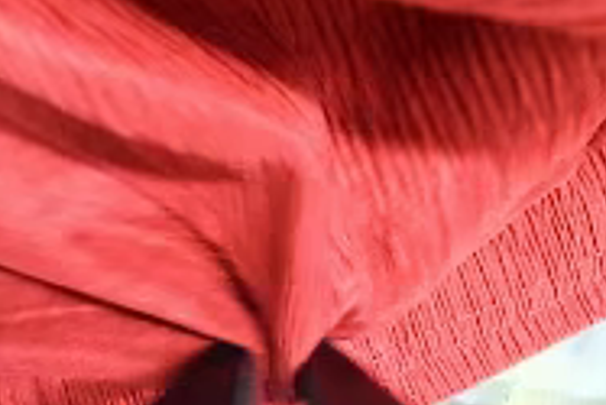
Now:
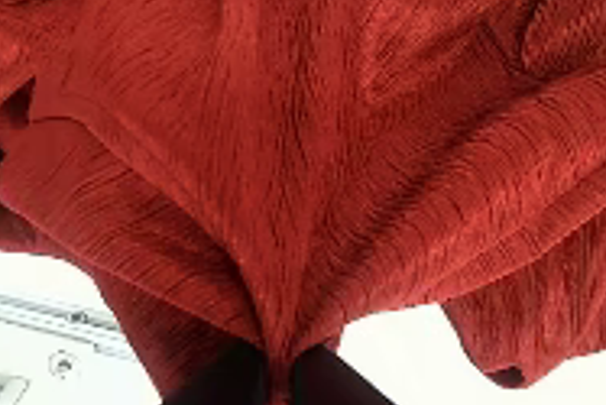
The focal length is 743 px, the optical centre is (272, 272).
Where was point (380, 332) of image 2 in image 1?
out of view
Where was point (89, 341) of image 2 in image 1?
out of view
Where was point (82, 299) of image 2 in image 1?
out of view
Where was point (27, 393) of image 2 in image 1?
out of view
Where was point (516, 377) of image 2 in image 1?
out of view
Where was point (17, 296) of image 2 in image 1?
out of view
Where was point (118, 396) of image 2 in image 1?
out of view
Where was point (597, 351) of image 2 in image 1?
out of view
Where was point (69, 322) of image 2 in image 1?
out of view
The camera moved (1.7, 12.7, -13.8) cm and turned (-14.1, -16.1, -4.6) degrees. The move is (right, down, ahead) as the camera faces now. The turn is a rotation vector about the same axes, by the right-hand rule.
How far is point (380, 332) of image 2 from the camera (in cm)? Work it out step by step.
Same point in image 1: out of view, so can't triangulate
Depth ≈ 38.7 cm
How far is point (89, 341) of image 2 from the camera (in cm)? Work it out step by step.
Same point in image 1: out of view, so can't triangulate
Depth ≈ 41.1 cm
